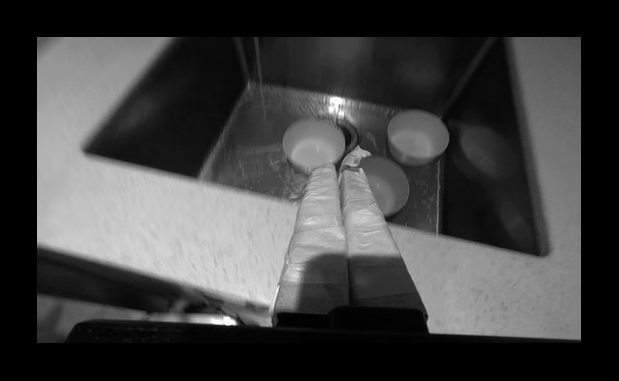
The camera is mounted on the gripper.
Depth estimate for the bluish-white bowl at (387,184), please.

52.2cm

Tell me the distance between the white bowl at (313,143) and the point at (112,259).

40.8cm

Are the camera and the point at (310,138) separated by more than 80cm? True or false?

false

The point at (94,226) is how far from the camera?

25.7cm

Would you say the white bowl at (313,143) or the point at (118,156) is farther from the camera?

the white bowl at (313,143)

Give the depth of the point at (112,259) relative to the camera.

24.3cm

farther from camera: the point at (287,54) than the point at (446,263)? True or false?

true

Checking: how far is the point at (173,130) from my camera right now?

45.1cm

